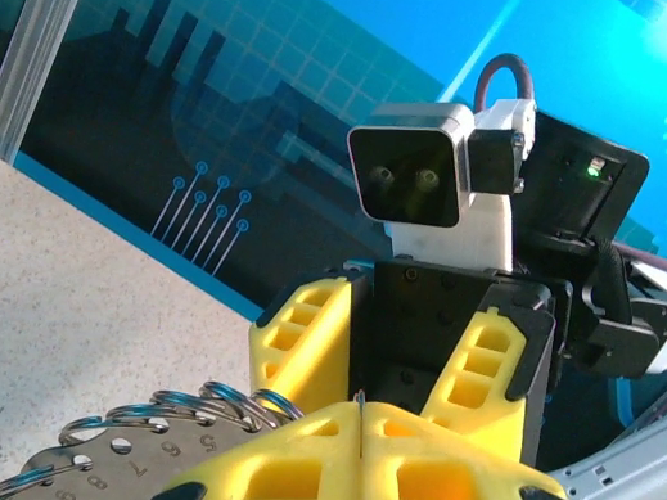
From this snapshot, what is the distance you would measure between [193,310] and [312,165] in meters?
0.251

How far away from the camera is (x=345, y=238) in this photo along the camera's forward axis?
0.716 metres

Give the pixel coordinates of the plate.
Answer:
(66, 492)

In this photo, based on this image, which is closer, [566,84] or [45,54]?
[566,84]

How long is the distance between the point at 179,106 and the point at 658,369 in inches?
25.08

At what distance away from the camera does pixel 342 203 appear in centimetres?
70.1

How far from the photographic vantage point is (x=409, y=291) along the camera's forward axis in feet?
0.665

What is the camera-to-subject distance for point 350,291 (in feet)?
0.638

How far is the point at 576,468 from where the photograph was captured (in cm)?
41.5

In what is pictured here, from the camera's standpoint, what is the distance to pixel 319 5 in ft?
2.059

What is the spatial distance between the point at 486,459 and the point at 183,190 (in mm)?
717

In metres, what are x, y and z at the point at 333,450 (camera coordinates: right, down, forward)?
(0.000, 0.029, 0.072)

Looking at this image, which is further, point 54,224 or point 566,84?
point 54,224

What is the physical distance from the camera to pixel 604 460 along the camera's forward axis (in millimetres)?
410

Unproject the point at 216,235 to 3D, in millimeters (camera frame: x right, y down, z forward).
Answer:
(-172, -21, 748)

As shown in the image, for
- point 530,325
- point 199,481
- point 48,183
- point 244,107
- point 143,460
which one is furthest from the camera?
point 48,183

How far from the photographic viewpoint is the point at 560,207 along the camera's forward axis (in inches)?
9.40

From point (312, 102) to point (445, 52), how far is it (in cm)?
18.1
